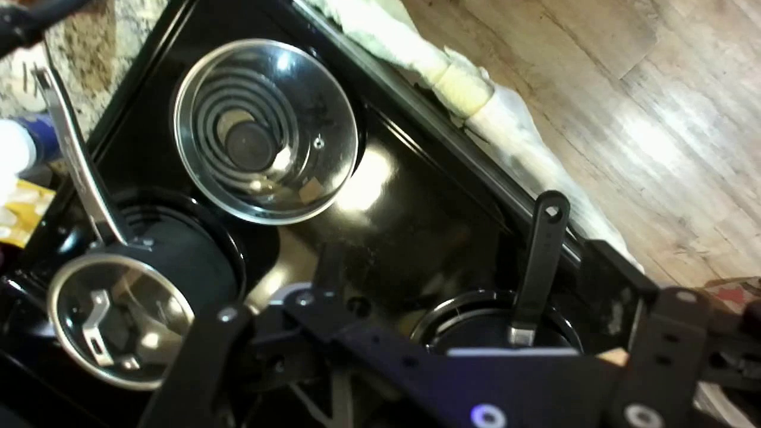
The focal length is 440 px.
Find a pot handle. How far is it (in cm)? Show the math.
Pixel: (107, 220)
Endpoints: (37, 69), (117, 241)
Apparent size = sqrt((117 - 37)^2 + (241 - 69)^2) = 190 px
True size ≈ 17.4 cm
Distance = focal length * true size / apparent size = 440 * 17.4 / 190 = 40.3 cm
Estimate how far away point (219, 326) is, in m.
0.10
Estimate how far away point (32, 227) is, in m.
0.60
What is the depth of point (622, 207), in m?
1.42
